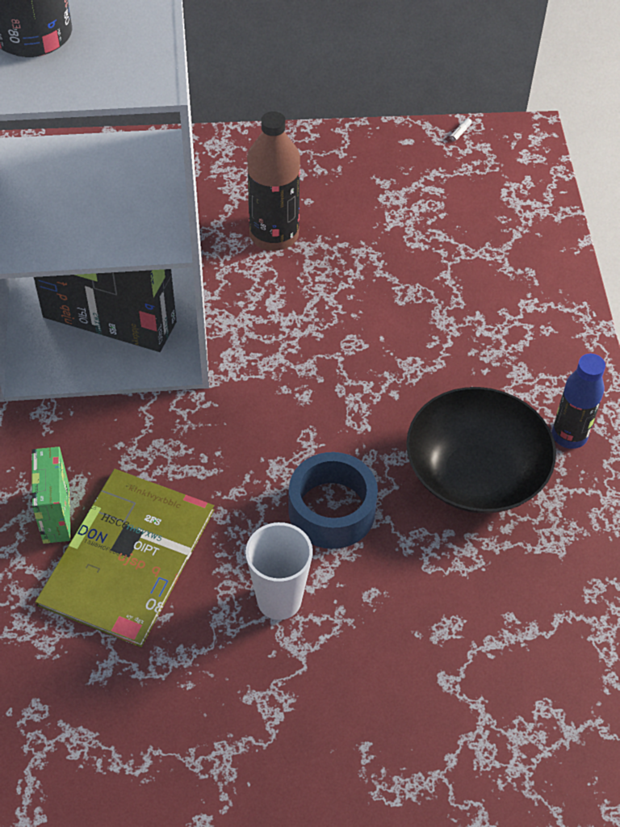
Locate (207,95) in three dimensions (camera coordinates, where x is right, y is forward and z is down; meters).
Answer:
(-0.163, 2.096, -0.507)

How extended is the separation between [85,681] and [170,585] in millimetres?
138

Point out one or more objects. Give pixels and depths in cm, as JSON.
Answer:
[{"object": "bowl", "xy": [481, 450], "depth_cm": 157.0}]

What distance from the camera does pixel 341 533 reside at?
1466 mm

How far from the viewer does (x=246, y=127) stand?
1891 millimetres

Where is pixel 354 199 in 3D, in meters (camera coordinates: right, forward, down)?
(0.062, 1.812, -0.296)

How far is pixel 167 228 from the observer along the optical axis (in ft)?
4.79

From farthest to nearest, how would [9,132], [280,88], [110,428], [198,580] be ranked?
1. [280,88]
2. [9,132]
3. [110,428]
4. [198,580]

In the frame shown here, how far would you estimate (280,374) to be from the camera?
1.64 metres

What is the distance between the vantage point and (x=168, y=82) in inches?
49.91

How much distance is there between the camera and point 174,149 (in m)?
1.53

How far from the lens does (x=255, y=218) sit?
171.8 cm

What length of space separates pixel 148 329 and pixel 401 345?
32.0cm

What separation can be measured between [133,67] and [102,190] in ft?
0.78

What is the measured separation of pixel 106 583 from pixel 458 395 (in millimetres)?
468

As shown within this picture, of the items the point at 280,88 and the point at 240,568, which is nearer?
the point at 240,568

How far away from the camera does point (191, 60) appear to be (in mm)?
2037

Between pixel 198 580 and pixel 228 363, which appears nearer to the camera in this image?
pixel 198 580
